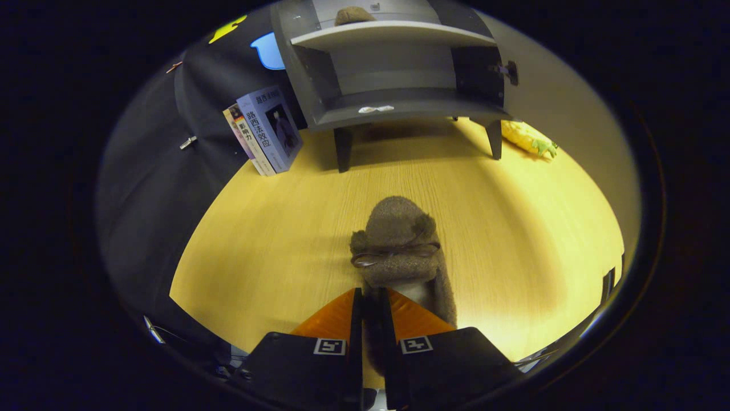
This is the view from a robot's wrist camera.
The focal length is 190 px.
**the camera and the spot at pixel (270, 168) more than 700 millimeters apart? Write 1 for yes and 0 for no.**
0

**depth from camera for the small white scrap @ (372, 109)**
26.0 centimeters

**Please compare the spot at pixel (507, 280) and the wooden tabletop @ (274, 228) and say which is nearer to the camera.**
the spot at pixel (507, 280)

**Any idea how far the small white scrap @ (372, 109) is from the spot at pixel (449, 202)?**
21.1 centimeters

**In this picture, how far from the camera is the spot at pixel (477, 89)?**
28.0 centimeters

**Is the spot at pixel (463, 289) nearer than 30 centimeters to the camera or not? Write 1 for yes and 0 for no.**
1

